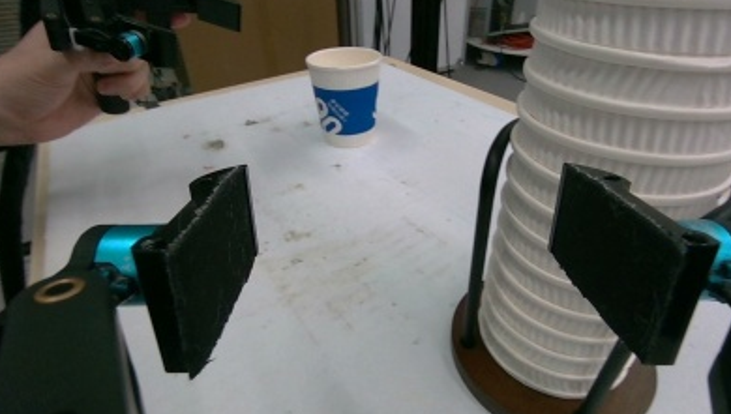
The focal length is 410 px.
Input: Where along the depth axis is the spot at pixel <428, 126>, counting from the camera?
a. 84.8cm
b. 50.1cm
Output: b.
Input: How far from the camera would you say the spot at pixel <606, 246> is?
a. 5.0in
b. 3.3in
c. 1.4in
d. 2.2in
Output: b.
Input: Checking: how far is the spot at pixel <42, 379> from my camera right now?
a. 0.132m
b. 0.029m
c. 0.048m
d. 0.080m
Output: c.
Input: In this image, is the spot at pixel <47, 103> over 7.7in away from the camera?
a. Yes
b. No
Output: a.
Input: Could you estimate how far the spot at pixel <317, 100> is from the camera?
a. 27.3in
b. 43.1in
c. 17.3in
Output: c.
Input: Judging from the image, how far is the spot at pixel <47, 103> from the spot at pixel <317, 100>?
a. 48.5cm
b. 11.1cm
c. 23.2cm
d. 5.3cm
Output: c.
